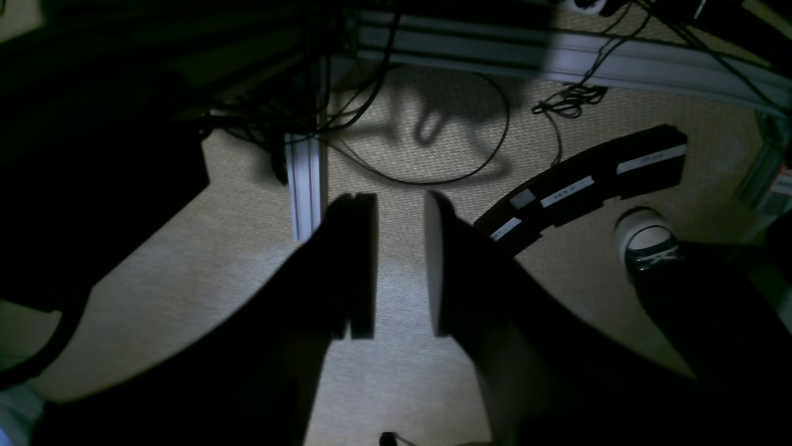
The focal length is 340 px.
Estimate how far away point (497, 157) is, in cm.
70.5
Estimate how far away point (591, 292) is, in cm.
87.7
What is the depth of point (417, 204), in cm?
76.5
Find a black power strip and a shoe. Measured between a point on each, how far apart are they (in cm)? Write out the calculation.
Black power strip: at (588, 182), depth ≈ 60.8 cm
Shoe: at (646, 238), depth ≈ 70.6 cm
Offset in the image plane ≈ 20.7 cm
Depth offset = 70.6 − 60.8 = 9.8 cm
Distance = √(offset in the image plane² + depth offset²) = √(20.7² + 9.8²) = 22.9 cm
